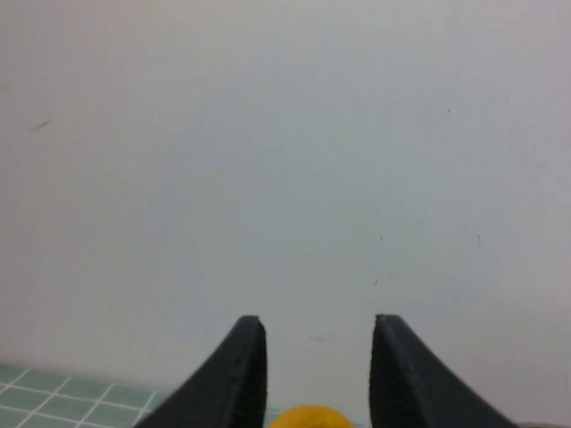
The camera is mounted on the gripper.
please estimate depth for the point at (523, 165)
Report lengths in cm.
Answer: About 52.6 centimeters.
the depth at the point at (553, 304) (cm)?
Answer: About 55.5 centimeters.
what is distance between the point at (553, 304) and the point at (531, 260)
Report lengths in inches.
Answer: About 2.2 inches.
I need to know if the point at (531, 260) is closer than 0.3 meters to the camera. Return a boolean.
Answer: False
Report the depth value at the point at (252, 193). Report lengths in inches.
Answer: About 22.0 inches.
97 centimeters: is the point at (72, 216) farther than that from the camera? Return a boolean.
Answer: False
